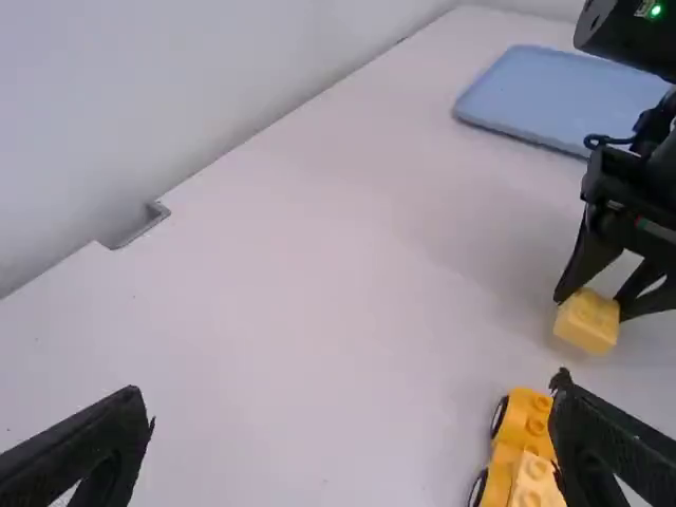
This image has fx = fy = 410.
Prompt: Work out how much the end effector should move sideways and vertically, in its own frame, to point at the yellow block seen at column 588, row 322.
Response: 160 millimeters right, 86 millimeters down

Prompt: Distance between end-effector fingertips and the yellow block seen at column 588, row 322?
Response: 240 millimeters

